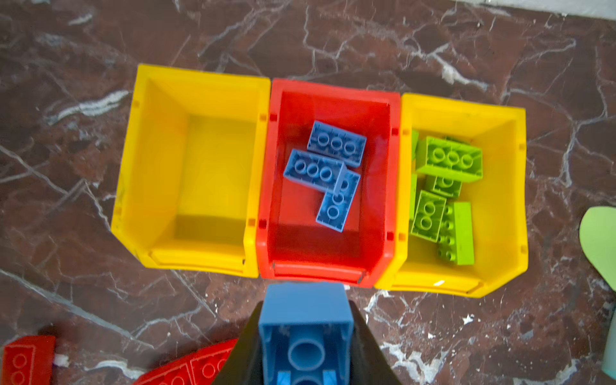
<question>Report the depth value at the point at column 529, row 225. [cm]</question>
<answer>27.6 centimetres</answer>
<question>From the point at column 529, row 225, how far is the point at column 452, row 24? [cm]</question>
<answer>26.9 centimetres</answer>
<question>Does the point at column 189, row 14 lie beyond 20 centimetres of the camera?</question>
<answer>yes</answer>
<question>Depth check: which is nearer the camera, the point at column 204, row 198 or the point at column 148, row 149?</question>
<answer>the point at column 148, row 149</answer>
